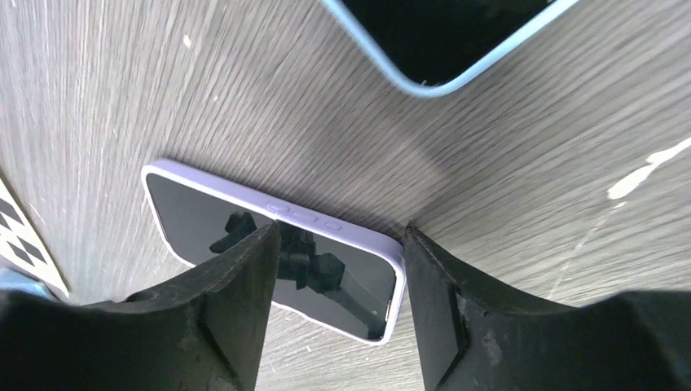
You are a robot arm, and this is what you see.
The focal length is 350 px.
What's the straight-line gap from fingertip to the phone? 2.7 centimeters
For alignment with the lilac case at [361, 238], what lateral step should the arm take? 0.9 centimeters to the right
